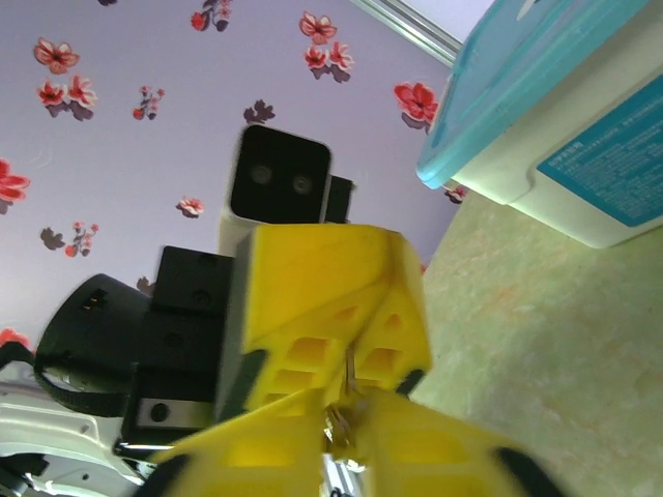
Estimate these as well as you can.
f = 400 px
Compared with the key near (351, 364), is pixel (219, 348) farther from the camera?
Yes

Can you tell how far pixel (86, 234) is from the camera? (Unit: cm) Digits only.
69.7

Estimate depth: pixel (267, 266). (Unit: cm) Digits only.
9.3

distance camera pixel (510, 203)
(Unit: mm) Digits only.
336

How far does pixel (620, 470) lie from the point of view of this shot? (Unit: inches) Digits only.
9.9

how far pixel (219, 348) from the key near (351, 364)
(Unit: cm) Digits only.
6.6

